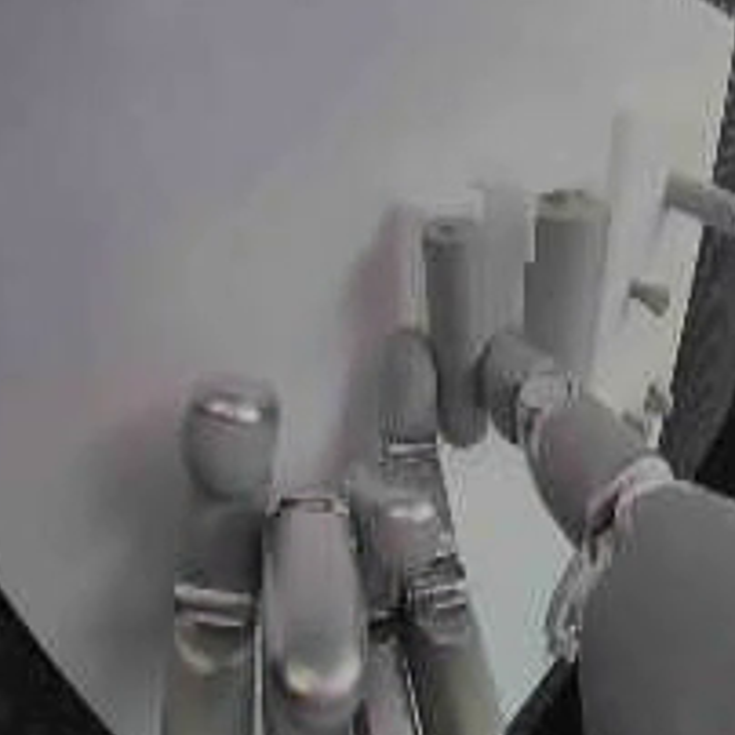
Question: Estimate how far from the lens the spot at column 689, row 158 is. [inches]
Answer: The spot at column 689, row 158 sits about 9.2 in away.

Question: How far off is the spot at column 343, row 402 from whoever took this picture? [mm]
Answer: Around 141 mm.

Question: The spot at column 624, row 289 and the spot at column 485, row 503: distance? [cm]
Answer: Around 11.1 cm, point to point.

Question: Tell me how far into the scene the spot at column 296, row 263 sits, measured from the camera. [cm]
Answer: It's roughly 12.1 cm from the lens.

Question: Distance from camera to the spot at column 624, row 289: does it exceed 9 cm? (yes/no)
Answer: yes

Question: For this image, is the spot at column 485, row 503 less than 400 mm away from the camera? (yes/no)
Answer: yes

